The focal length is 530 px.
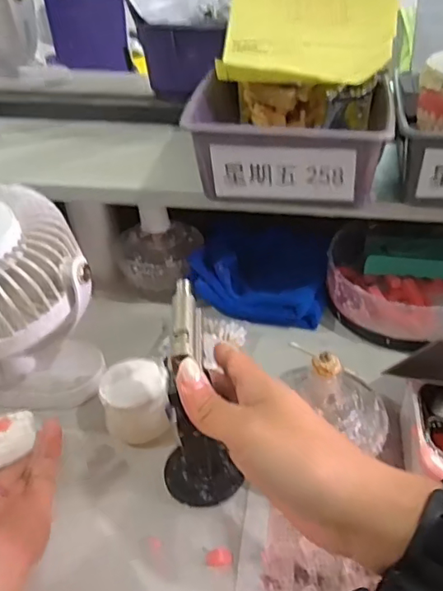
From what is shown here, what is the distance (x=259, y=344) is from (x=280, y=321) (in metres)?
0.036

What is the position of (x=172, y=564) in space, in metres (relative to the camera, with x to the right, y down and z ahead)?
(-0.032, 0.183, 0.346)

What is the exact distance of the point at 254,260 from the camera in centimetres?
58.7

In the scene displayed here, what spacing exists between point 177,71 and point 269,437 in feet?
1.528

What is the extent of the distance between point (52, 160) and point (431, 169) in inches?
15.72

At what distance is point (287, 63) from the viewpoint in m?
0.471

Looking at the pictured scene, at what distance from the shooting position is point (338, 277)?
1.682 feet

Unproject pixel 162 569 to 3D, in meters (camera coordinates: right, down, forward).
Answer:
(-0.038, 0.185, 0.343)

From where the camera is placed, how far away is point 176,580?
1.106 feet

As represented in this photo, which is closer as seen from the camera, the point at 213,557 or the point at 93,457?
the point at 213,557

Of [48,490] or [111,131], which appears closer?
[48,490]

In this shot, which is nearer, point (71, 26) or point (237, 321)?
point (237, 321)

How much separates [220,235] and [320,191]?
7.00 inches

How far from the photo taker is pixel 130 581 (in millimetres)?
339

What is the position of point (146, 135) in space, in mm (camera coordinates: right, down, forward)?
(-81, -177, 632)

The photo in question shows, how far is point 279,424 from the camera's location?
24.8 cm

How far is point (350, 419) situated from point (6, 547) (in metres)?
0.219

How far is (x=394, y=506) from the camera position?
0.717ft

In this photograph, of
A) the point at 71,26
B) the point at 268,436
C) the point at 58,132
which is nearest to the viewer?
the point at 268,436

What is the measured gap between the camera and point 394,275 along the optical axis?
21.89 inches

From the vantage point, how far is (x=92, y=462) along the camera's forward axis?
0.413 meters

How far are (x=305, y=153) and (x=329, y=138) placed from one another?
0.022 m

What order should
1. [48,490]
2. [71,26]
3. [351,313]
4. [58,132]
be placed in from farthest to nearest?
[71,26]
[58,132]
[351,313]
[48,490]
